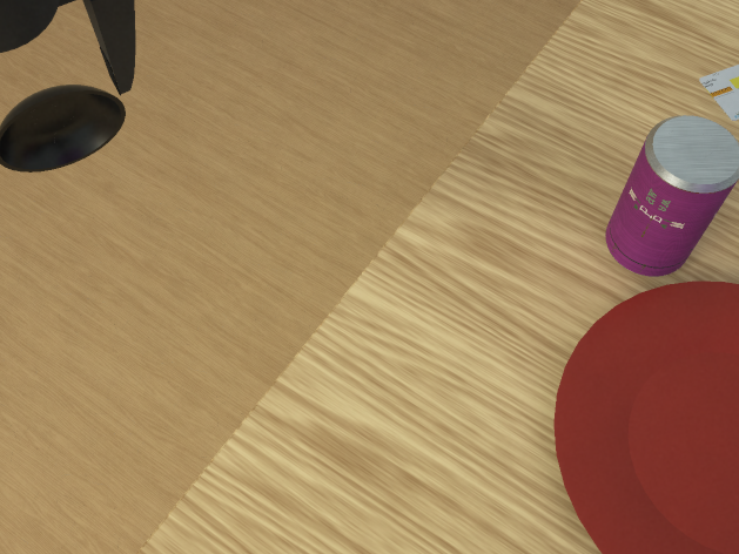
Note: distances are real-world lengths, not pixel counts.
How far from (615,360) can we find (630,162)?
192 mm

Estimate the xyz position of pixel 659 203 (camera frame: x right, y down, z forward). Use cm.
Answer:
(19.9, -5.0, 56.2)

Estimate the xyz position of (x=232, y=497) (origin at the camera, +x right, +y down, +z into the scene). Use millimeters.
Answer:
(-94, 150, 563)

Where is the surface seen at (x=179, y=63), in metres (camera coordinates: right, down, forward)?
(-0.417, -0.468, 1.797)

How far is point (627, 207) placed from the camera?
598 millimetres

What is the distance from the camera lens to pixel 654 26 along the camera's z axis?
773 mm

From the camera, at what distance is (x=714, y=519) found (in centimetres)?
54.8

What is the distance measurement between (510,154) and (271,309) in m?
0.870

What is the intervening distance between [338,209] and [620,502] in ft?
3.671

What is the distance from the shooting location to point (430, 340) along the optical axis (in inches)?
24.32

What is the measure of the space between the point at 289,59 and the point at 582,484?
4.691 feet

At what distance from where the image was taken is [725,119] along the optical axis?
71.8 centimetres

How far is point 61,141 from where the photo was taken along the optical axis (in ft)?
1.691

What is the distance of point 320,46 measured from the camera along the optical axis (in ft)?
5.964

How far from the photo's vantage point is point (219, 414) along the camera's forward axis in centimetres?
140.5

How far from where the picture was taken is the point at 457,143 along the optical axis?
1.682 meters

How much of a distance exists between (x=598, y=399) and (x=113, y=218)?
123.1 cm
